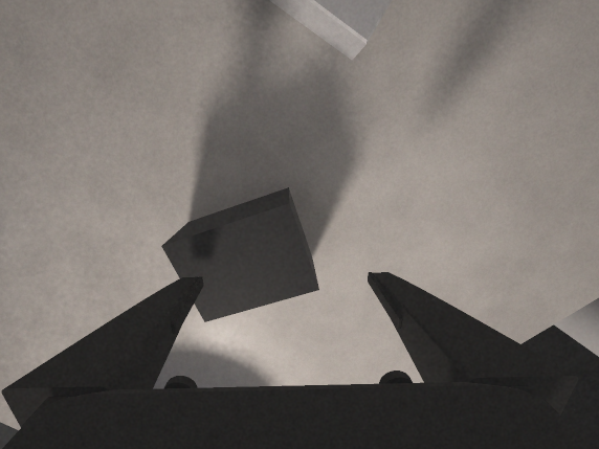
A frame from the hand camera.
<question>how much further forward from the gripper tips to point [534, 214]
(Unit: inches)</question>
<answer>1.3 inches</answer>
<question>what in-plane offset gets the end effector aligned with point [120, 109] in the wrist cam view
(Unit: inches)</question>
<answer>2.8 inches left; 2.5 inches up</answer>
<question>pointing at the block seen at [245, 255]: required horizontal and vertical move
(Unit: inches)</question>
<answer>0.6 inches left; 0.3 inches up</answer>
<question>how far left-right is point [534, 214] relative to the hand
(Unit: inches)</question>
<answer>4.8 inches right</answer>
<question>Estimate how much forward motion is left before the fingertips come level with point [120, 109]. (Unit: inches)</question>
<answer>1.3 inches</answer>
